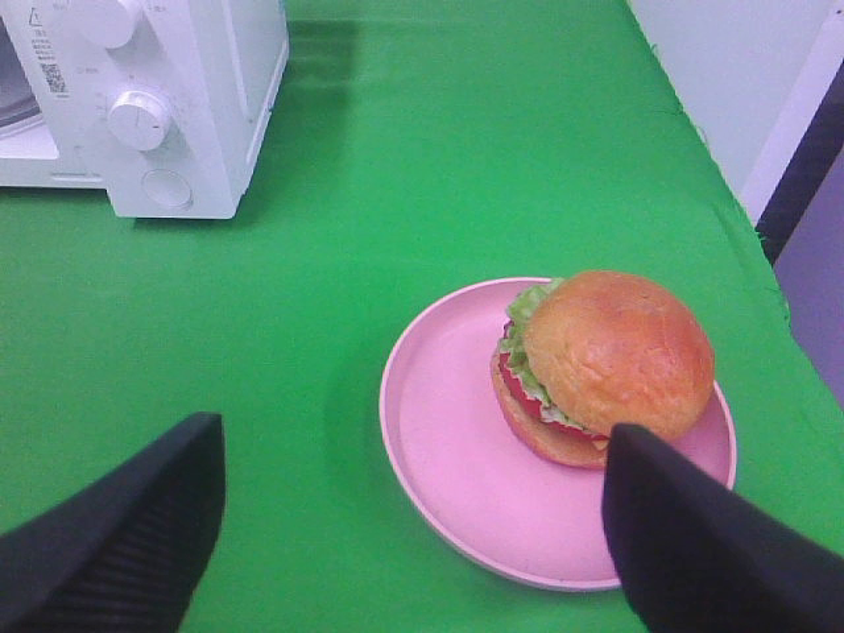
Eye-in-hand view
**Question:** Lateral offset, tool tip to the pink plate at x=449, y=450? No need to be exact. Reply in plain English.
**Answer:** Estimate: 2 centimeters to the right.

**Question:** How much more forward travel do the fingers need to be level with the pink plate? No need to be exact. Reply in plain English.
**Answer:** Approximately 22 centimeters.

